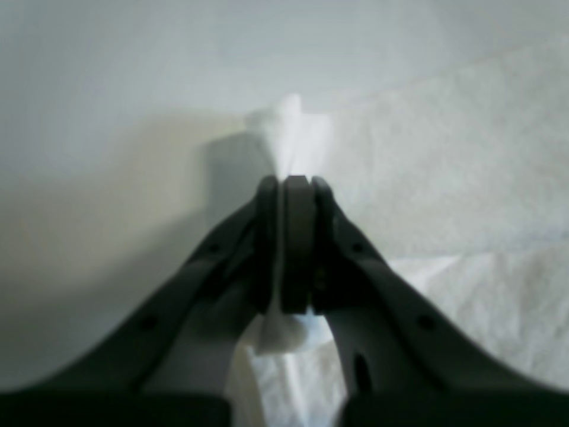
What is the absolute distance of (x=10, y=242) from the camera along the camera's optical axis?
15.7 cm

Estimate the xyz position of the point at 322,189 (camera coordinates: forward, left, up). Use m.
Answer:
(0.102, -0.012, 0.008)

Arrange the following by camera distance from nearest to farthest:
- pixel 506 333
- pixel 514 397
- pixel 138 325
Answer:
pixel 514 397, pixel 138 325, pixel 506 333

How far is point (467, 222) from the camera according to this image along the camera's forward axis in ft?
0.462

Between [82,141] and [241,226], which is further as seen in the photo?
[82,141]

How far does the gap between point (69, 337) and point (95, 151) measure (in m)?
0.088

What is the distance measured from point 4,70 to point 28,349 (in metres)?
0.136

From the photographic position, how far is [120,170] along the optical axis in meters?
0.149

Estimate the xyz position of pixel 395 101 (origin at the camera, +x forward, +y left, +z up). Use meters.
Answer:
(0.140, -0.048, 0.049)

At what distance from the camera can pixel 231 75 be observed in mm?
142

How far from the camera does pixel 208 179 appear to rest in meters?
0.143

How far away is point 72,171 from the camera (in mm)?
153

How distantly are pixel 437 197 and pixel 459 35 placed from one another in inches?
2.66

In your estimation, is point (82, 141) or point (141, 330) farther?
point (82, 141)

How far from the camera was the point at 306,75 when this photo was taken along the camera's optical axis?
0.451 feet

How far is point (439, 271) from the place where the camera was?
0.478 feet

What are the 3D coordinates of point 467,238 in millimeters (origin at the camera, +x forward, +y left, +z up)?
(141, -82, -11)

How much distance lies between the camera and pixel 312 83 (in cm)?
13.7

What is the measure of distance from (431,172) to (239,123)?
87 millimetres

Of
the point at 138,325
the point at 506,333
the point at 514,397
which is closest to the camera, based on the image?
the point at 514,397

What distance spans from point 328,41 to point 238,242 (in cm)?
10.0

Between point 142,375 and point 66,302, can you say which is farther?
point 66,302

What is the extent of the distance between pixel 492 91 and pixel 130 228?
0.174 meters
